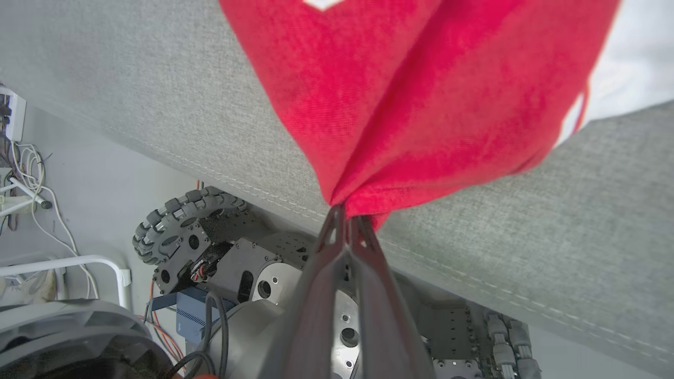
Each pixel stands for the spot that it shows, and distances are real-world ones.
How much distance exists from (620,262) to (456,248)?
5.0cm

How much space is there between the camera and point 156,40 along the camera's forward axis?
15.0cm

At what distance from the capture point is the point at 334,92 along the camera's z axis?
97 millimetres

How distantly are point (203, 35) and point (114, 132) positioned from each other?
123 mm

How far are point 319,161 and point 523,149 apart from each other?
2.77 inches

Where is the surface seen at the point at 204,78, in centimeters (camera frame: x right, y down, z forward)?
(-7.2, -6.0, 13.9)

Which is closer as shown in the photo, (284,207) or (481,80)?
(481,80)

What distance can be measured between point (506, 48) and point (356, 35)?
0.151 feet

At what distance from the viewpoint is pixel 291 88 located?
0.345 ft

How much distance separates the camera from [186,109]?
150 millimetres

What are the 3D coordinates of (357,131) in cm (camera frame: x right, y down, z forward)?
(0.8, -2.1, 9.7)

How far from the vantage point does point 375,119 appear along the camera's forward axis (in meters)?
0.09

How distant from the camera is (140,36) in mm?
156

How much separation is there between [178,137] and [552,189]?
0.19 meters

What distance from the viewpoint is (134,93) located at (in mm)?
169

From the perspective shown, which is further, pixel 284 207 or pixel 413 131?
pixel 284 207

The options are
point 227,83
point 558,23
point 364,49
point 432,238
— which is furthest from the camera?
point 227,83

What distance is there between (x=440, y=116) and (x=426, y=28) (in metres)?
0.03

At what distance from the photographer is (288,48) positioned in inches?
3.94

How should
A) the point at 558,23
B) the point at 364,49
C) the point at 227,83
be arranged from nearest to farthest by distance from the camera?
the point at 558,23, the point at 364,49, the point at 227,83

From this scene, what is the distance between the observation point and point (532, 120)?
0.249 feet

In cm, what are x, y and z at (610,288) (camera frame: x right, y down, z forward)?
(9.2, 3.4, 8.2)
